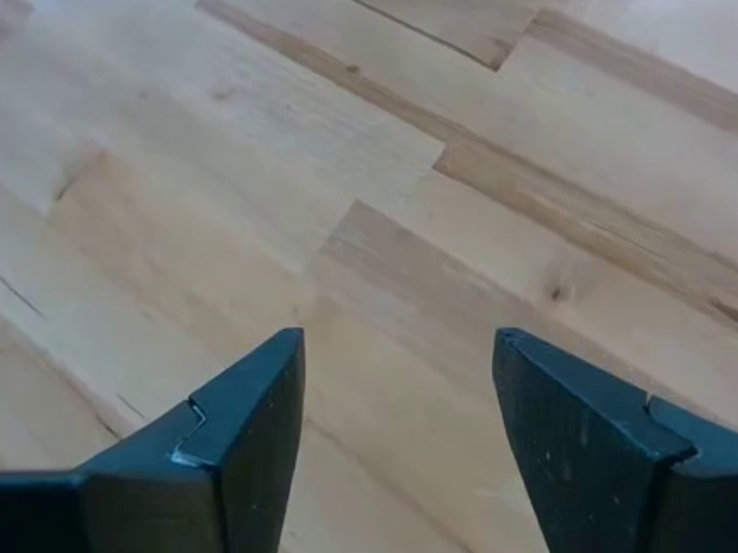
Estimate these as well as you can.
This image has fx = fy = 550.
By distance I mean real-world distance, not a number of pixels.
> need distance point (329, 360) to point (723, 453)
Close to 180 mm.
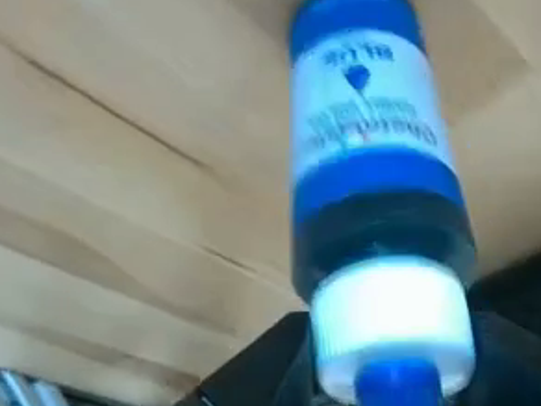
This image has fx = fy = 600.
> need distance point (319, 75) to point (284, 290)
Close to 146 mm.
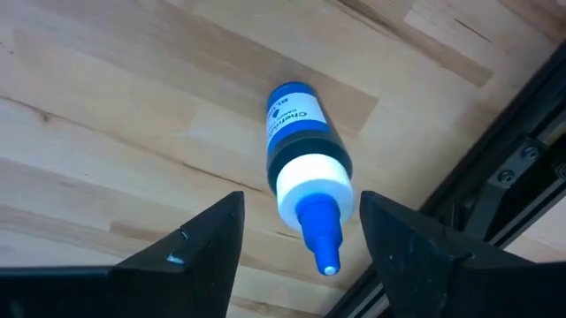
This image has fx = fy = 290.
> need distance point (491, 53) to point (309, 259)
Close to 204 mm.
